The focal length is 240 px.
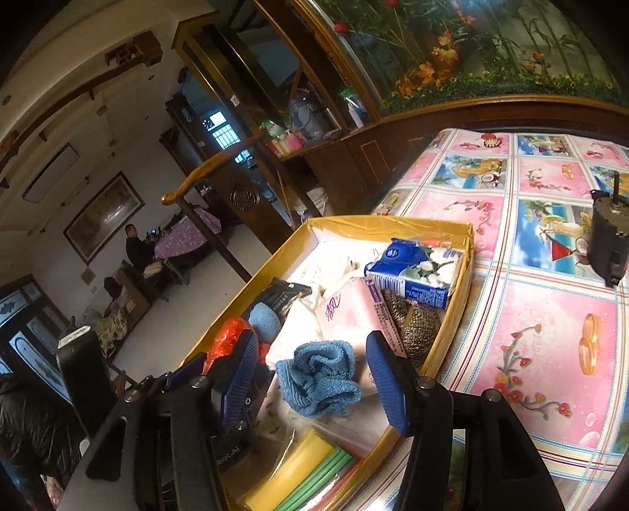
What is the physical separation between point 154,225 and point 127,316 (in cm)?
185.6

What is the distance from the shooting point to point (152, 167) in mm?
3785

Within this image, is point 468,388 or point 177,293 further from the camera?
point 177,293

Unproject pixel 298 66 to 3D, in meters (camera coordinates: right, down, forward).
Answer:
(-0.094, -1.617, 1.393)

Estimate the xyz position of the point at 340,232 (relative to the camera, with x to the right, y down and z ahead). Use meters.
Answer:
(0.041, -0.054, 0.329)

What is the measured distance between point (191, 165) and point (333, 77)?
12.204 feet

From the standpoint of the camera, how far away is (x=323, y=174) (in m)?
1.667

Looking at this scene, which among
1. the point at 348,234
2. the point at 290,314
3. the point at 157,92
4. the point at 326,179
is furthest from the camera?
the point at 157,92

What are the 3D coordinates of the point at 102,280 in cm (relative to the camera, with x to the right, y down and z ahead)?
(-420.0, 17.0, 352.6)

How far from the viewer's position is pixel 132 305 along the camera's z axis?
11.285 ft

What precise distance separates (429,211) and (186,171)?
4908 millimetres

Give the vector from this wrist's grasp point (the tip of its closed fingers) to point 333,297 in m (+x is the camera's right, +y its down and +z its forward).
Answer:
(0.016, -0.018, 0.044)

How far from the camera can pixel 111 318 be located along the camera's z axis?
10.949ft

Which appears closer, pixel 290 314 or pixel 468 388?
pixel 468 388

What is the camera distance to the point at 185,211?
0.726 m

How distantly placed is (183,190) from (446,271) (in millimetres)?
809

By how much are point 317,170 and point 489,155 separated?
1.487 meters

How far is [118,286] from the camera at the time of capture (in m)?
3.508

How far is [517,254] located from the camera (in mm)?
180

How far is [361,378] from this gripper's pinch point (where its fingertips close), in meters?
0.047

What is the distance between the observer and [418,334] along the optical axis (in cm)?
15.0

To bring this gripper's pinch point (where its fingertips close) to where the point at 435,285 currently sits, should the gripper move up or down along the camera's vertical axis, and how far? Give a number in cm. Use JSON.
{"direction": "up", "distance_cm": 2.7}

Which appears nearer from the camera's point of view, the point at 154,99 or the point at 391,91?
the point at 391,91

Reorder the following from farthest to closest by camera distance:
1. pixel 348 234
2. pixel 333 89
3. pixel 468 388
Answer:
pixel 333 89 > pixel 348 234 > pixel 468 388

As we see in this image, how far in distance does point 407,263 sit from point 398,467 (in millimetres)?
159

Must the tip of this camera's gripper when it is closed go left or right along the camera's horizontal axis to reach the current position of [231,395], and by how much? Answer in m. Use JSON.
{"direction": "left", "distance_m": 0.029}

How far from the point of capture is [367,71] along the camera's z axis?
3.411 feet
